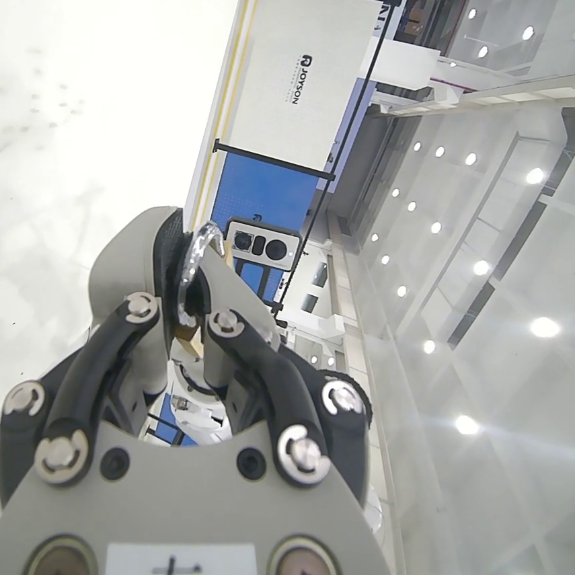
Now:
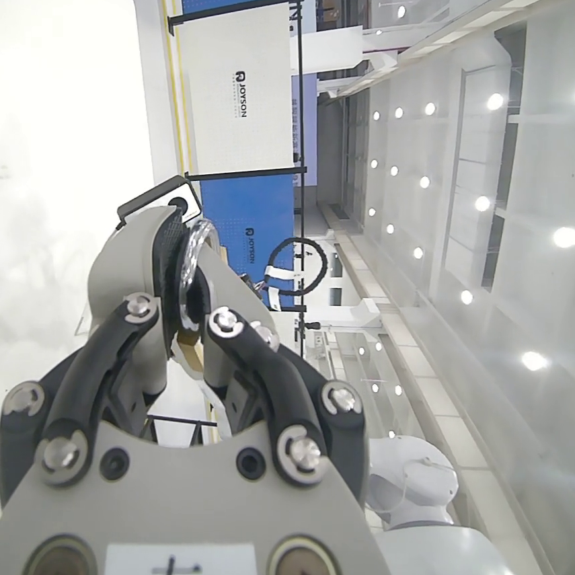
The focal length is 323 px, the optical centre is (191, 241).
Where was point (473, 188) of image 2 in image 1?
[478, 250]
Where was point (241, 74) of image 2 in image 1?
[307, 59]
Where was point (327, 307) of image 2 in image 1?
[299, 310]
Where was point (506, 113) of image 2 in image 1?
[540, 191]
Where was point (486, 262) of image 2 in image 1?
[460, 322]
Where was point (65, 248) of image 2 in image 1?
[106, 198]
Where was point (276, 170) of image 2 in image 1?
[303, 168]
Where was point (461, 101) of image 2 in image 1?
[503, 163]
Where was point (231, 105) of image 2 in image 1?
[286, 88]
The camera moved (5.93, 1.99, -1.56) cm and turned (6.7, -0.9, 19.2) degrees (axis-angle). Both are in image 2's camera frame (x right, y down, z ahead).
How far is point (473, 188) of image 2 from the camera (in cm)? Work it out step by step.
Same point in image 1: (478, 250)
Lens distortion: too large to triangulate
Estimated depth ≈ 435.5 cm
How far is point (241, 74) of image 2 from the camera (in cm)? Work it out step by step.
Same point in image 1: (307, 59)
Lens distortion: small
Without the rotation = (307, 59) rotated by (-6.7, 0.9, -19.2) degrees = (249, 78)
Shift in x = 249 − 241 = 8 px, too small to triangulate
Estimated depth ≈ 291.1 cm
